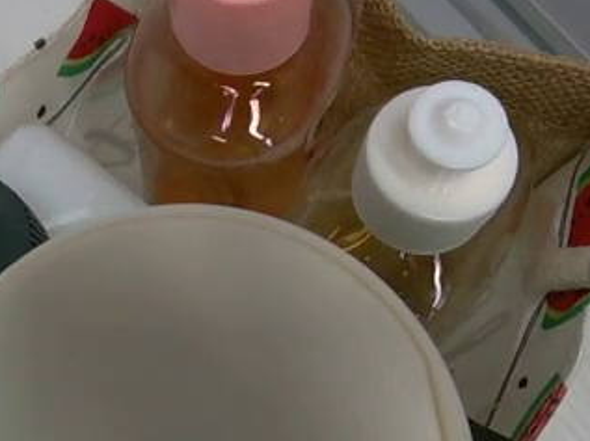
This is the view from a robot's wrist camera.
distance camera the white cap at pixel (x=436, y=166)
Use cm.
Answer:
14.2 centimetres
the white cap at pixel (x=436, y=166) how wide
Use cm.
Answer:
3.7 centimetres
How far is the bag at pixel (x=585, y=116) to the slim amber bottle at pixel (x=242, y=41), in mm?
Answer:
92 millimetres
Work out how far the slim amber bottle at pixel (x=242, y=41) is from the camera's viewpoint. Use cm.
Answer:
14.2 centimetres
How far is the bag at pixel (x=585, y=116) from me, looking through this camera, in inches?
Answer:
6.9 inches
